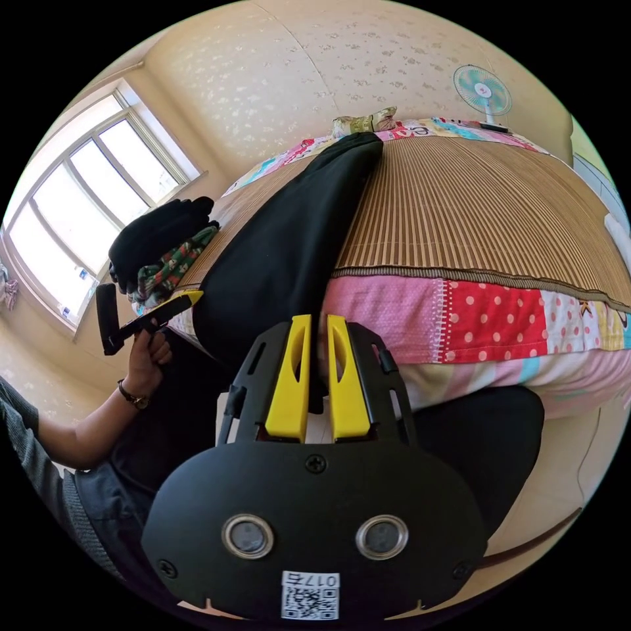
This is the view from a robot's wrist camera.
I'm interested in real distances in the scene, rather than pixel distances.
The straight-line distance between the point at (184, 210) and the point at (231, 173) is 204.4 cm.
The point at (184, 210) is more remote from the camera than the point at (476, 277) by 37.4 cm.
The point at (281, 291) sits 26.3 cm from the camera.
The point at (477, 312) appears at a camera distance of 14.1 cm.
